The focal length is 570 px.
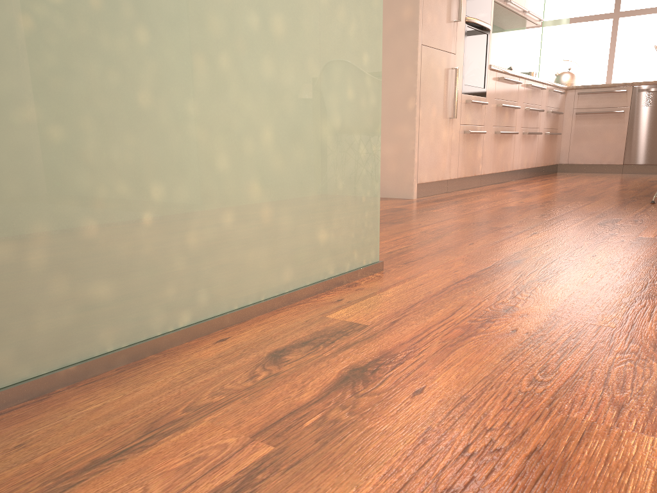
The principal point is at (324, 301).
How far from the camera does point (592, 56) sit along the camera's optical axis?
405 inches

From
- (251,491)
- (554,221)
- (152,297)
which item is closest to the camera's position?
(251,491)

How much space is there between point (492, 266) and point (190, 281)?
3.12 ft

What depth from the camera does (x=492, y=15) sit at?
414 centimetres

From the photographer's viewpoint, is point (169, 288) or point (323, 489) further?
point (169, 288)

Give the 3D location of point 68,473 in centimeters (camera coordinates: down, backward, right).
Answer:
(19, -63, -28)

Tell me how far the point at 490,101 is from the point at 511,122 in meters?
0.56

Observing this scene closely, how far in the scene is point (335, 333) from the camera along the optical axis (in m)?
1.08

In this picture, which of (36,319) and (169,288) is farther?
(169,288)

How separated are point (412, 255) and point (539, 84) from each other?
4322mm

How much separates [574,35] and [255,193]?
11.4 meters

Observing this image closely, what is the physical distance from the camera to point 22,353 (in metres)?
0.80

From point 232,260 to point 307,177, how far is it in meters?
0.29

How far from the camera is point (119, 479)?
0.61 m

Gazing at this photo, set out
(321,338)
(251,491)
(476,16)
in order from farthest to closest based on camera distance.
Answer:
(476,16), (321,338), (251,491)

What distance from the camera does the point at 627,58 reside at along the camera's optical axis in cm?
998

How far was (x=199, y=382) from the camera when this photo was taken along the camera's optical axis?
2.83ft

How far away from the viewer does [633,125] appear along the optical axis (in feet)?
18.9

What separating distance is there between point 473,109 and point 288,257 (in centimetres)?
334

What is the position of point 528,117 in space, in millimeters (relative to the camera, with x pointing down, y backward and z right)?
(-1677, -5154, 1858)

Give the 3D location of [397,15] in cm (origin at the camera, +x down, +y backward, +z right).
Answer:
(-169, -335, 43)

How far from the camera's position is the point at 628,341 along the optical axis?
101 centimetres

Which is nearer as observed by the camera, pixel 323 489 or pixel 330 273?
pixel 323 489
